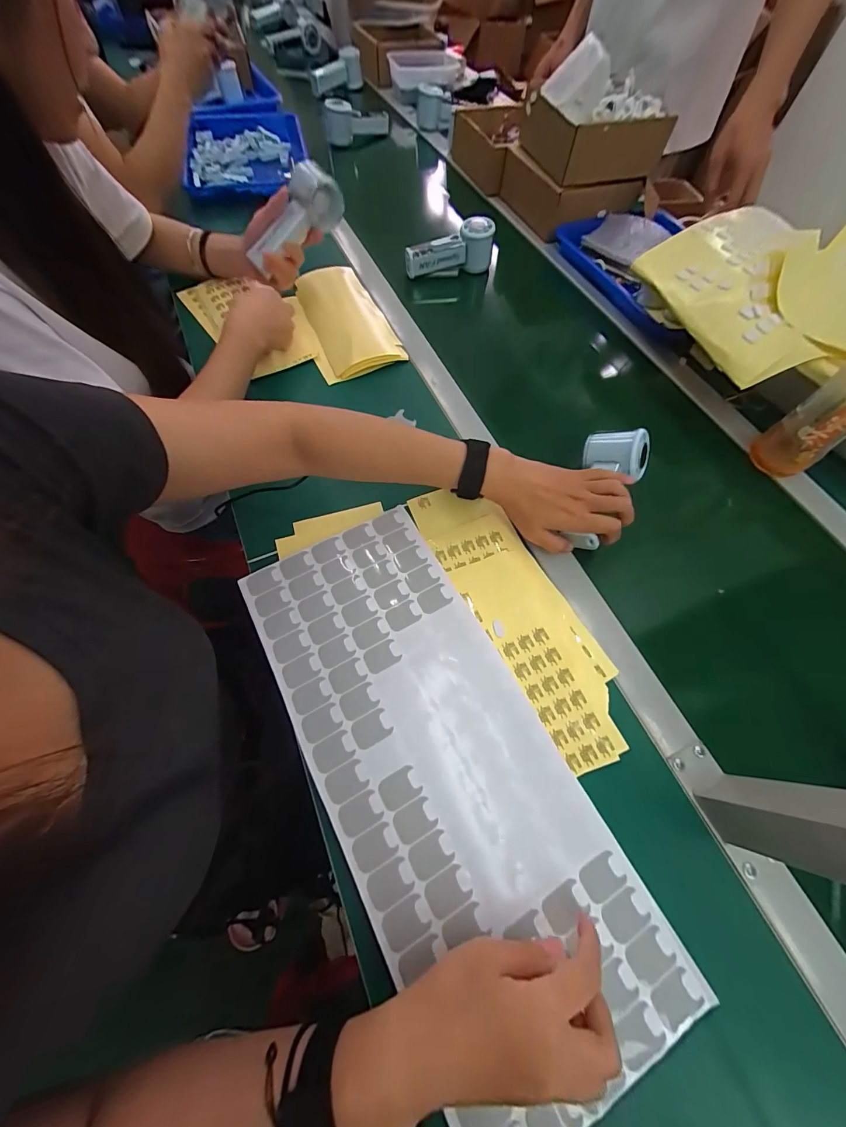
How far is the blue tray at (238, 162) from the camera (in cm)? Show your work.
Edges: (186, 157), (307, 156)
True size ≈ 25.6 cm
Size in the image = √((307 - 186)² + (157 - 156)²) = 121 px
Focal length ≈ 370 px
Depth = focal length · true size / size in the image = 370 · 25.6 / 121 = 78.3 cm
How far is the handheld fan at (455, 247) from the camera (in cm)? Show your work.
Edges: (405, 250), (493, 245)
True size ≈ 15.2 cm
Size in the image = √((493 - 405)² + (250 - 245)²) = 88 px
Depth = focal length · true size / size in the image = 370 · 15.2 / 88 = 63.9 cm
